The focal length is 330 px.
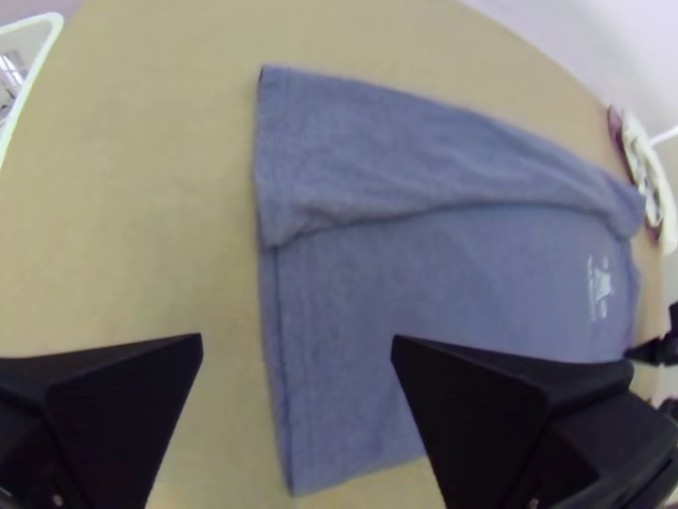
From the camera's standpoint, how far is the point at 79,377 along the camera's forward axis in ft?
0.137

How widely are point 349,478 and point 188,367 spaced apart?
0.625ft

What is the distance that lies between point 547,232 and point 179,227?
37.1 centimetres

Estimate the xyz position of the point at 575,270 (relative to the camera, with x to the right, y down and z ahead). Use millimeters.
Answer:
(305, 18, 334)

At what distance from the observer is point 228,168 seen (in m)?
0.218

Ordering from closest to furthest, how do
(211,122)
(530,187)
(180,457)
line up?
(180,457)
(211,122)
(530,187)

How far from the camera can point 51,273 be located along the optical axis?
0.164 metres

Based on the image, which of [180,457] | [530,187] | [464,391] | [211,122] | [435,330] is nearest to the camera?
[464,391]

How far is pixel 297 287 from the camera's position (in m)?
0.220

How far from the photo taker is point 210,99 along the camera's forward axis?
0.222 metres

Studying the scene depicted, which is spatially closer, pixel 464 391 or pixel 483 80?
pixel 464 391

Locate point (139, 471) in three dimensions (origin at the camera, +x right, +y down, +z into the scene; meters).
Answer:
(-0.048, 0.056, 0.057)

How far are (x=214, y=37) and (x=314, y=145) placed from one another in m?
0.146

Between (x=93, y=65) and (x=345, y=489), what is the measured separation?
42.1 centimetres

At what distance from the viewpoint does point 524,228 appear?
0.305 m

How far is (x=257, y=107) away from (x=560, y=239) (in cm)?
36.1

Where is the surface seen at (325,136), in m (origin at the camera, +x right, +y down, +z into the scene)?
(-0.009, -0.093, 0.245)

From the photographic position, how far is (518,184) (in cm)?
31.2

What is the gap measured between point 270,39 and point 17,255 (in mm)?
286

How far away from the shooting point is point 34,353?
0.486 feet

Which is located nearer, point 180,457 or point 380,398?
point 180,457

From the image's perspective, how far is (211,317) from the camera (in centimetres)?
19.9

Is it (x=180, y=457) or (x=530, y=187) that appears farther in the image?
(x=530, y=187)
